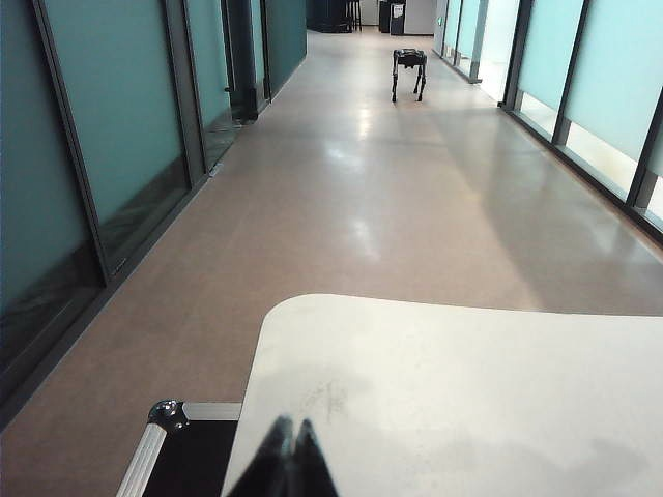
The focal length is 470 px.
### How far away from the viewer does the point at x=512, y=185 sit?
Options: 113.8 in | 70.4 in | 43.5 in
113.8 in

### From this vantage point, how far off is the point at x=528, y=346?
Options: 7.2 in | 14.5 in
14.5 in

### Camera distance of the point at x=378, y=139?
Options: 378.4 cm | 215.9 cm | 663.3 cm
378.4 cm

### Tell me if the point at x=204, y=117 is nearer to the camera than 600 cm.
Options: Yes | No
Yes

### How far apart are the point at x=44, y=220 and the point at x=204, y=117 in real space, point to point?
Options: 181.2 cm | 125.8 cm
181.2 cm

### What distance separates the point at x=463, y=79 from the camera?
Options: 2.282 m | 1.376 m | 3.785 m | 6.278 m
6.278 m

